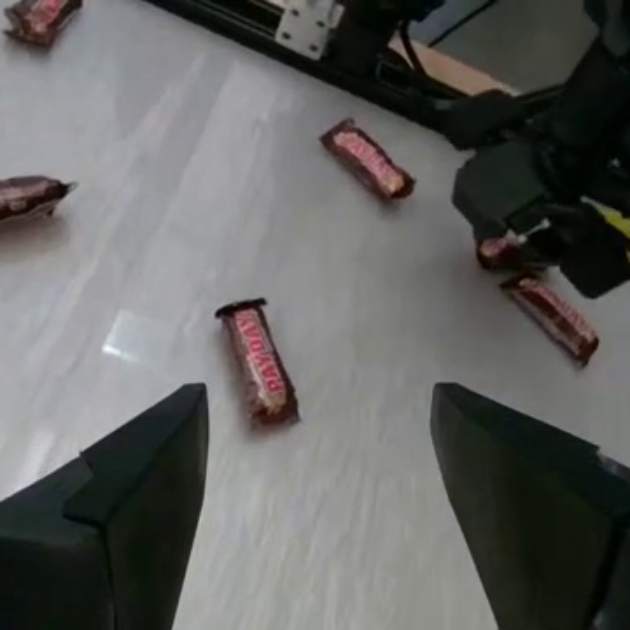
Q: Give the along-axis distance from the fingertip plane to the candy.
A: 233 millimetres
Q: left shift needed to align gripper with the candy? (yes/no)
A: yes
